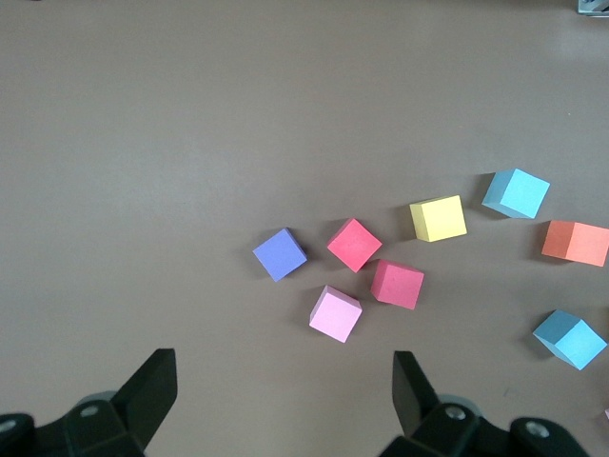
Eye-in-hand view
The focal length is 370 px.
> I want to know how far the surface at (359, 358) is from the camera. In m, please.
0.644 m.
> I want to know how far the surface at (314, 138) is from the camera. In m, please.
0.618 m.
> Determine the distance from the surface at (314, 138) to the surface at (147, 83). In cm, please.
29.2 cm.
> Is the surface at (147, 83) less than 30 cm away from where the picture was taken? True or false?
False.
